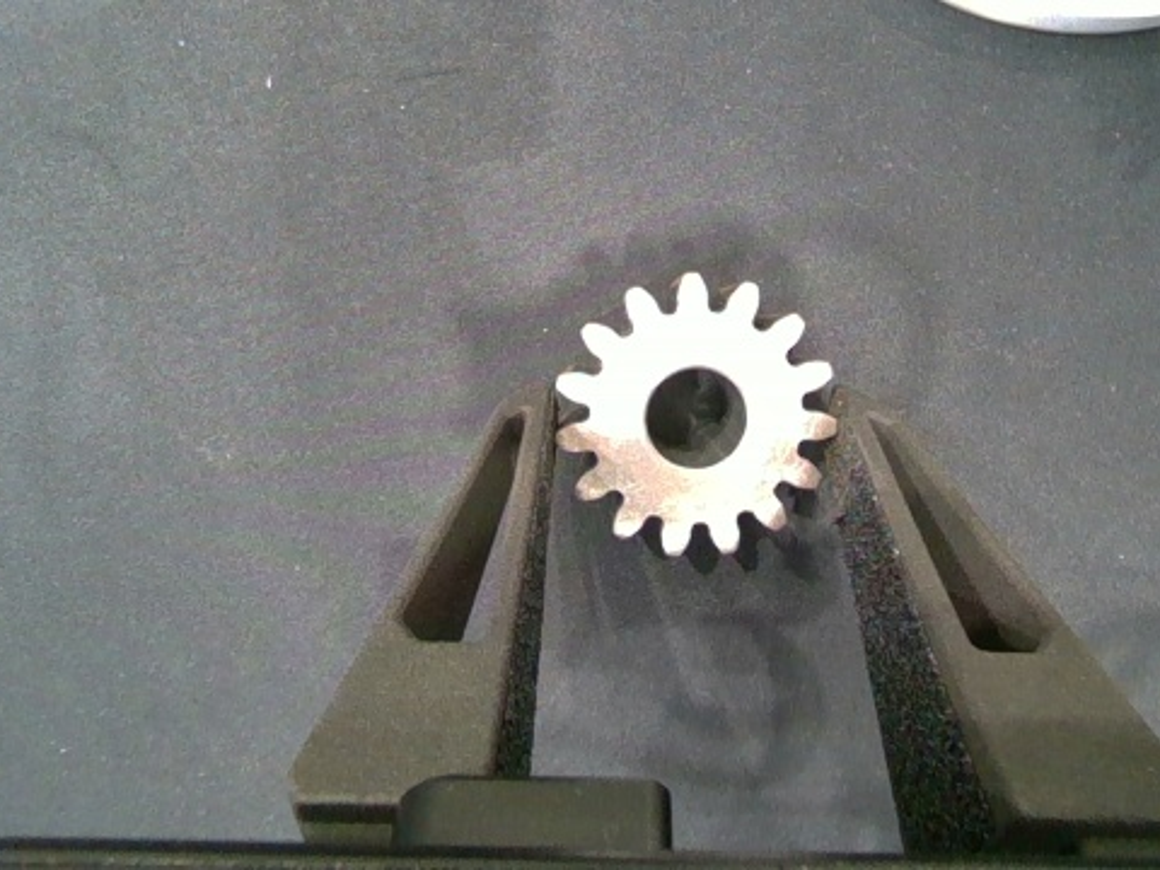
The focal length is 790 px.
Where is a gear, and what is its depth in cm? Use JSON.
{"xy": [697, 339], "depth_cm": 12.2}
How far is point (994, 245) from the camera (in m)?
0.141
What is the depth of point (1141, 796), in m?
0.064
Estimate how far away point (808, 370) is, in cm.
12.3
